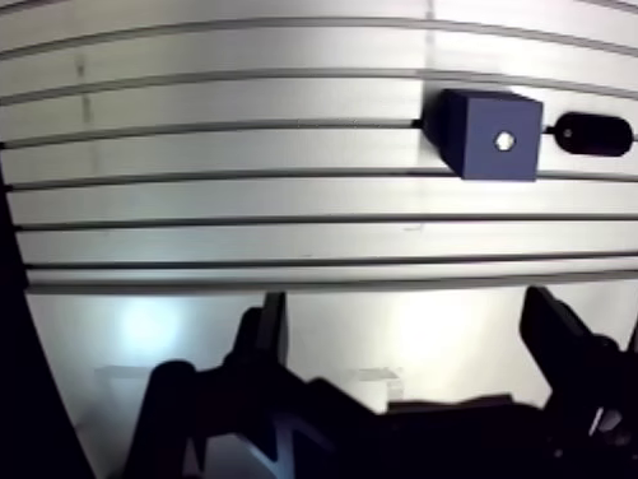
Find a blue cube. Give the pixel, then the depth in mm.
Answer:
(493,133), 401 mm

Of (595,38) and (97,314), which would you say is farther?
(97,314)

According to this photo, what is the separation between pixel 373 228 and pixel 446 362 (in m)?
0.200

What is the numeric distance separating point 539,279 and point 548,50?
0.265 metres

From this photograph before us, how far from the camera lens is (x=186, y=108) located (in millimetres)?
452

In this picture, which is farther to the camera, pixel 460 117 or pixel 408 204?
pixel 408 204

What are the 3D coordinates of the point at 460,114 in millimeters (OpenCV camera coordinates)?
(125, -111, 411)

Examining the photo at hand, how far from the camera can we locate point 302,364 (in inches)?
22.34

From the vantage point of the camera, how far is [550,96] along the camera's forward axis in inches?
17.95

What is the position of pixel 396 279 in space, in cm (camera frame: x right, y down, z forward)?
(8.6, 4.4, 53.5)

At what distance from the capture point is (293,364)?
0.563m

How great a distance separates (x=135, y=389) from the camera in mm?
575

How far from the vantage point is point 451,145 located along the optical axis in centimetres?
43.9

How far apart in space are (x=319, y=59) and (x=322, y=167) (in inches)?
4.23

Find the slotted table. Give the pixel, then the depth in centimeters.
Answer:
[231,191], 48.8 centimeters

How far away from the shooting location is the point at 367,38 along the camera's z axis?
431mm

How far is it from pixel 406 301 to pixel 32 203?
1.434 feet

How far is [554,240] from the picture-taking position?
0.524m

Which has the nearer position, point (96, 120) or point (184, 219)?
point (96, 120)
